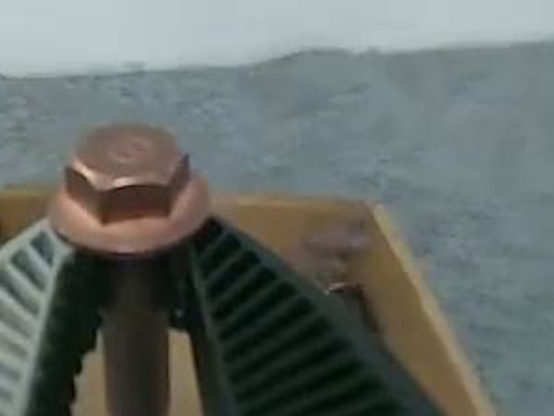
Input: what is distance of the copper bolt at <133, 312> to the camera
A: 12.8cm
B: 7.1cm
Output: A
Input: From this vantage point, how far off is the spot at pixel <411, 201>?
A: 189.6cm
B: 75.3cm
C: 119.5cm
D: 47.5cm
Output: D
Input: Is the spot at pixel <282, 150> farther from the camera than the spot at pixel <517, 373>?
A: Yes
B: No
Output: A
Input: 28cm: is the spot at pixel <543, 318> farther than that from the camera?
A: No
B: Yes
Output: B
Input: Let me know the depth of the spot at pixel <481, 67>.
A: 27.0cm
B: 60.3cm
C: 40.3cm
Output: B
